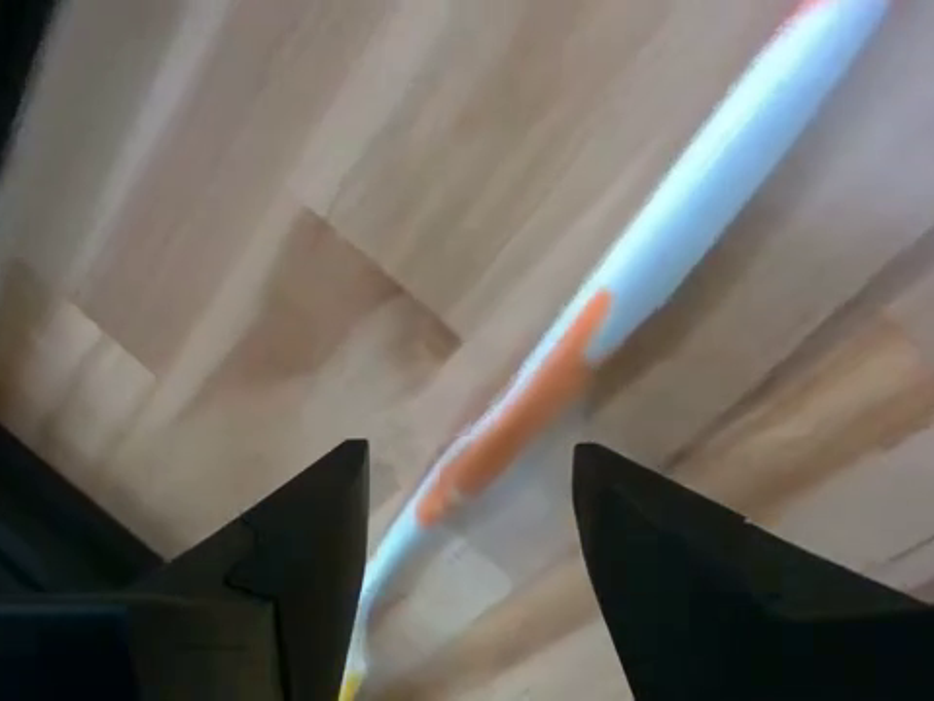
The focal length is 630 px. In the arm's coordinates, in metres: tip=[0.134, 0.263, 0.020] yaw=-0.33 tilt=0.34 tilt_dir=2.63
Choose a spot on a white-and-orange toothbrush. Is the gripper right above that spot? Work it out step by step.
White-and-orange toothbrush: pixel (641, 310)
Going straight down, the gripper lands at: (482, 448)
Error right in the picture ~ 0.025 m
Error up in the picture ~ 0.028 m
Picture right, in the arm's axes = (cos(yaw), sin(yaw)) = (cos(-0.33), sin(-0.33)) = (0.946, -0.324)
Picture up, in the arm's axes = (-sin(yaw), cos(yaw)) = (0.324, 0.946)
Move = error right * picture right + error up * picture up = 0.025 * (0.946, -0.324) + 0.028 * (0.324, 0.946) = (0.033, 0.018) m
Target = tip + move = (0.134, 0.263) + (0.033, 0.018) = (0.167, 0.281) m
Length of the move = sqrt(0.033**2 + 0.018**2) = 0.038 m
Lined up (within 0.02 m)? 0.038 >= 0.02, so no
